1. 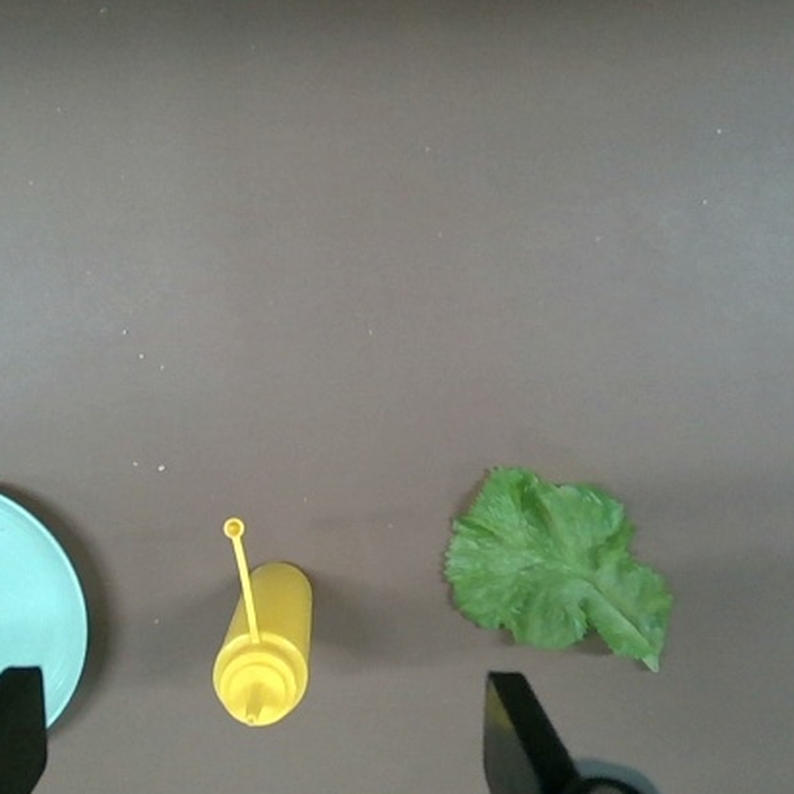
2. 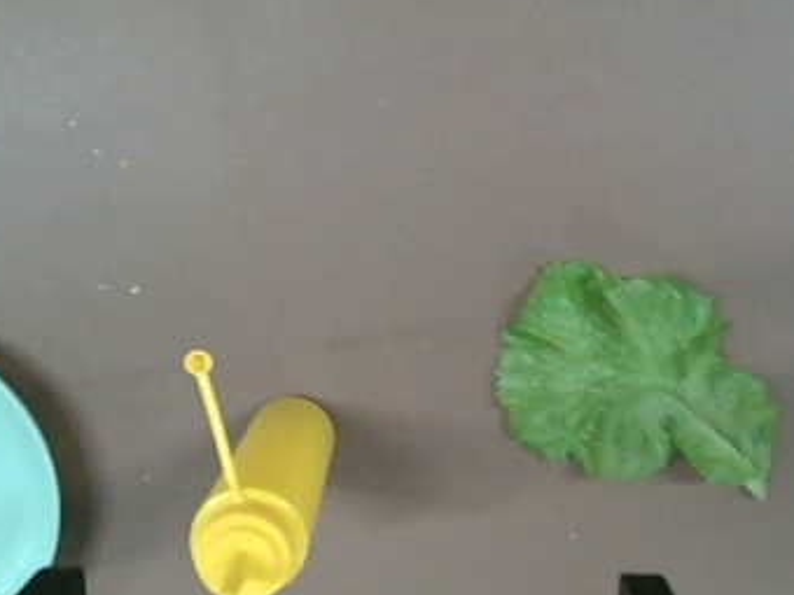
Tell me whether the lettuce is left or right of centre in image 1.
Right
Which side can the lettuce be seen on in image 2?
Right
